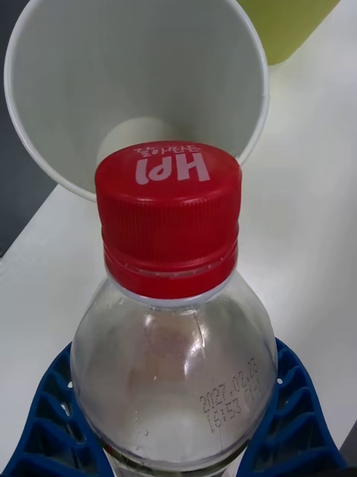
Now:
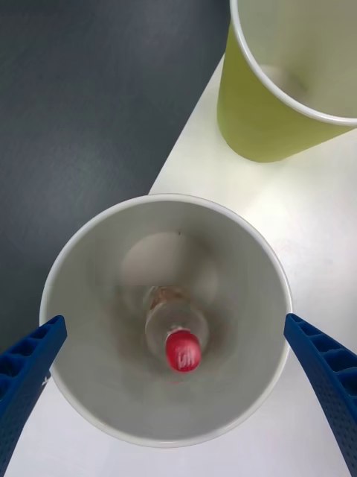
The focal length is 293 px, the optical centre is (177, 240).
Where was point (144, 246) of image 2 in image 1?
[129, 126]
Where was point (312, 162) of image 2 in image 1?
[302, 71]
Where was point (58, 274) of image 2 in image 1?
[34, 12]
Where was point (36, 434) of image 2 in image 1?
out of view
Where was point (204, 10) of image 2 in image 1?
out of view
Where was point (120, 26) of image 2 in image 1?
out of view
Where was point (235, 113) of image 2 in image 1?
out of view
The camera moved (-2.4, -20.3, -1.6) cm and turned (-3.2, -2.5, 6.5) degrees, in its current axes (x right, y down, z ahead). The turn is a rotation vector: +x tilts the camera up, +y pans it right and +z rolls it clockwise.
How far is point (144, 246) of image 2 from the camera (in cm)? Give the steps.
In image 1: (129, 126)
Lens distortion: small
Corrected for the turn = (129, 126) rotated by (3.2, 2.5, -6.5) degrees = (127, 113)
Parallax in y = 113 - 246 = -133 px
Pixels from centre = 113 - 240 = -127 px
Depth = (focal length * move down - pixels from centre * move ahead) / parallax = (293 * (-20.3) - (-127) * (-1.6)) / (-133) = (-5947.9 - 203.2) / (-133) = -6151.1 / (-133) = 46.2 cm
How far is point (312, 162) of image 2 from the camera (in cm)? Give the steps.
In image 1: (302, 71)
Lens distortion: small
Corrected for the turn = (302, 71) rotated by (3.2, 2.5, -6.5) degrees = (300, 30)
Parallax in y = 30 - 162 = -132 px
Pixels from centre = 30 - 240 = -210 px
Depth = (focal length * move down - pixels from centre * move ahead) / parallax = (293 * (-20.3) - (-210) * (-1.6)) / (-132) = (-5947.9 - 336) / (-132) = -6283.9 / (-132) = 47.6 cm
